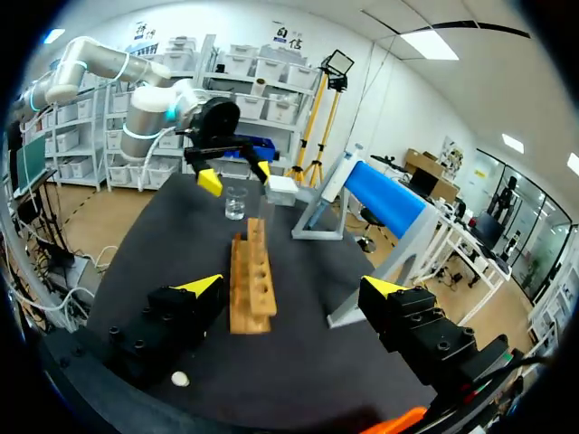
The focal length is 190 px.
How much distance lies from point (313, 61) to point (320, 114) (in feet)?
2.452

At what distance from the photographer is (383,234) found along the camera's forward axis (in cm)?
238.1

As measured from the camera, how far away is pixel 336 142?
2550 mm

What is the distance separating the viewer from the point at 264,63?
143.3cm

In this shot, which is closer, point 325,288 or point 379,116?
point 325,288

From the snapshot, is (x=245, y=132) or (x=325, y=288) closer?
(x=325, y=288)

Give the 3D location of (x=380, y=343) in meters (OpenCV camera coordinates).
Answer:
(0.176, 0.266, 0.290)

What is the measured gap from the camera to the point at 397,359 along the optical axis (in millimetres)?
252

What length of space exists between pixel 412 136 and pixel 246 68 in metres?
2.908

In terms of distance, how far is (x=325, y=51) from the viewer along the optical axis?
71.18 inches

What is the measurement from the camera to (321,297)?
38.3 centimetres

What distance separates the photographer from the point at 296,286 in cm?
39.7

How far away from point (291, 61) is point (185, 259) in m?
2.455

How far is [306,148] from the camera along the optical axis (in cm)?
247.1

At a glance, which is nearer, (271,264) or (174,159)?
(271,264)

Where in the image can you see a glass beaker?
(236, 203)

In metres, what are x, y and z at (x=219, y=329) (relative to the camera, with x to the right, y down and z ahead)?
(-0.127, 0.201, 0.264)

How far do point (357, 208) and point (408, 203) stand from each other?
238.5cm
